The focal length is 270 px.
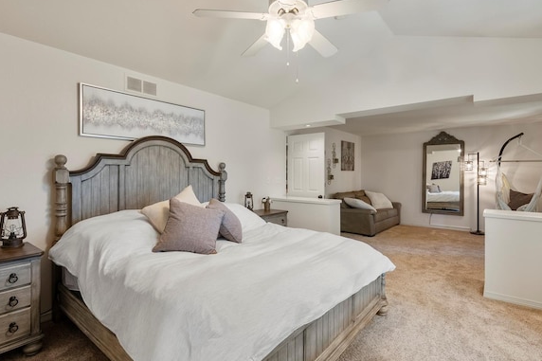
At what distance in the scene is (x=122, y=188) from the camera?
2.65 m

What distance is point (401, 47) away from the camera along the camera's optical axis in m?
3.30

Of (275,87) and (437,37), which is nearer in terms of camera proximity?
(437,37)

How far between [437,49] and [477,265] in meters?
2.85

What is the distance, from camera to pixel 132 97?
2.78 m

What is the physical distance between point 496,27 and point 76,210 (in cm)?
414

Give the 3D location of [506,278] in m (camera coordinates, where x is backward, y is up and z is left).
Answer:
(-2.72, -0.96, -2.30)

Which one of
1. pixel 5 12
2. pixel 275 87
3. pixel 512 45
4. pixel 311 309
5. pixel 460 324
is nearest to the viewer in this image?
pixel 311 309

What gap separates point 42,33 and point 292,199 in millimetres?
3474

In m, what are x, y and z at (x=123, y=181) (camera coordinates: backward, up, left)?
(-2.65, -0.01, 1.48)

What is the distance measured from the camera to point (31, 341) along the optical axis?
5.86ft

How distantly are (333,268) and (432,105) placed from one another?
105 inches

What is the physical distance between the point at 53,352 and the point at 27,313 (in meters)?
0.34

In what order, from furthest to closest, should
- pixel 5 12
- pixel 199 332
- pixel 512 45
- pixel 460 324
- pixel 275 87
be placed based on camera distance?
pixel 275 87 → pixel 512 45 → pixel 460 324 → pixel 5 12 → pixel 199 332

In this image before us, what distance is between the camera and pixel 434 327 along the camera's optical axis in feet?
7.24

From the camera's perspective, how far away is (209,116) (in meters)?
3.57

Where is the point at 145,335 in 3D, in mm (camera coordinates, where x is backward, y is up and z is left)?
(-1187, -699, 566)

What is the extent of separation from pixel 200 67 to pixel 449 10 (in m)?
2.45

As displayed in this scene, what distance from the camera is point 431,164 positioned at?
649cm

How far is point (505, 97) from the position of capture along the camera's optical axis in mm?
2749

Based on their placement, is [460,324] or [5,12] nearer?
[5,12]

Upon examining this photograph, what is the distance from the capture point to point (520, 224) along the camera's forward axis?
8.77 ft

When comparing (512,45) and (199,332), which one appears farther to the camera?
(512,45)
